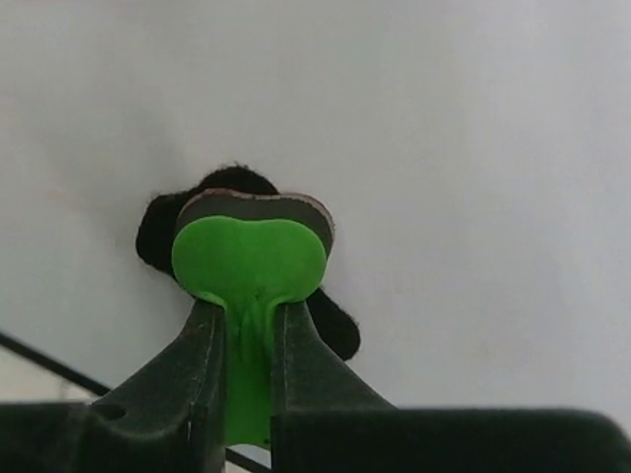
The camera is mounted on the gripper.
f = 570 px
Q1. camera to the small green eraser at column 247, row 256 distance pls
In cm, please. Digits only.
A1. 12.3

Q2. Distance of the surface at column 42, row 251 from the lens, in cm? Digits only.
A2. 13.9

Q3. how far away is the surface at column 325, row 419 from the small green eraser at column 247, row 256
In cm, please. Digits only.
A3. 8.9

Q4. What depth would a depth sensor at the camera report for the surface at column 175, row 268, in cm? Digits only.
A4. 12.3

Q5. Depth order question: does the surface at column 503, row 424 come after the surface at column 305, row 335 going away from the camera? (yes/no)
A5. no

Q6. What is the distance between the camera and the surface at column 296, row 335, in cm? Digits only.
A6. 10.9

